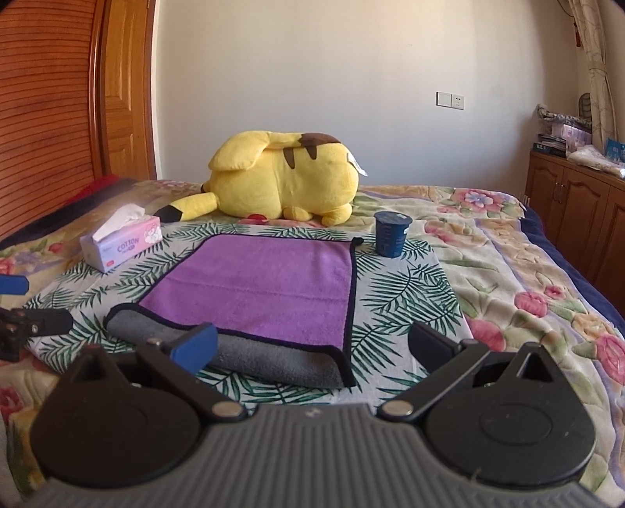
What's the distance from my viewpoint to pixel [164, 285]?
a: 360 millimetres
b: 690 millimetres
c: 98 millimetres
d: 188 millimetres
a
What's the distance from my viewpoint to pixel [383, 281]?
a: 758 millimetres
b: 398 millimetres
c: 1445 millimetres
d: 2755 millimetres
b
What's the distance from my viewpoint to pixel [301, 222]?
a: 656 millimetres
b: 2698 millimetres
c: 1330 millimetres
a
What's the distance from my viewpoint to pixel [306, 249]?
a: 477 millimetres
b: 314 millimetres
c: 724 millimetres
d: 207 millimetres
a
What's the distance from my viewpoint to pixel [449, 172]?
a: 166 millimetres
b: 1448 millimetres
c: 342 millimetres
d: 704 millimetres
b
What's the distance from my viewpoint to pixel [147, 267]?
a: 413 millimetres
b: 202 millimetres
a
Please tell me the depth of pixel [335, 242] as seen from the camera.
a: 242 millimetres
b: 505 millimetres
b
